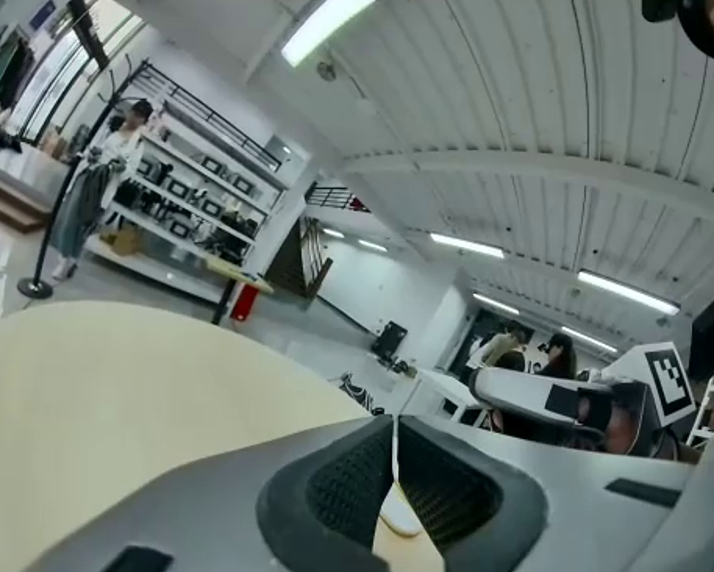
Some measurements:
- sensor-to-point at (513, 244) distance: 3.19m
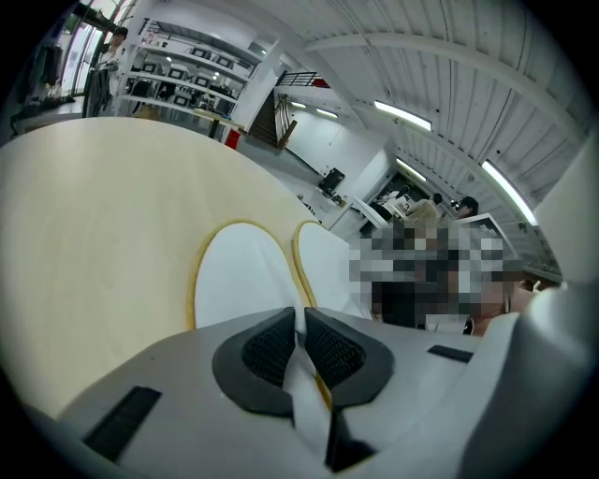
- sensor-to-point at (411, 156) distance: 3.69m
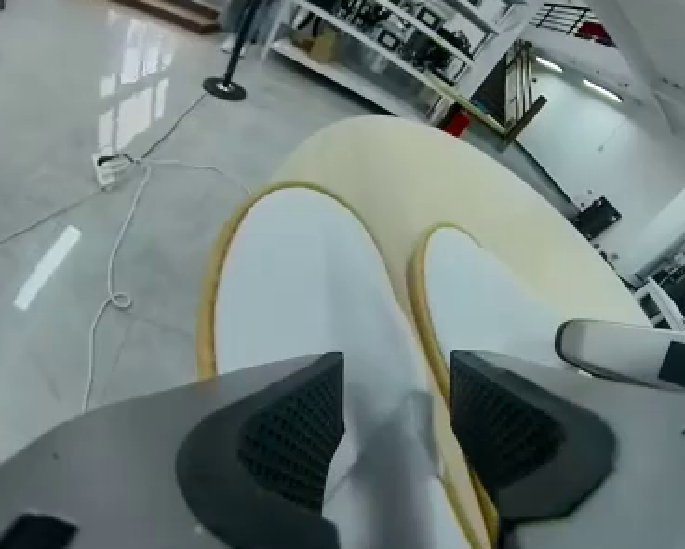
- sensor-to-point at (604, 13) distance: 1.53m
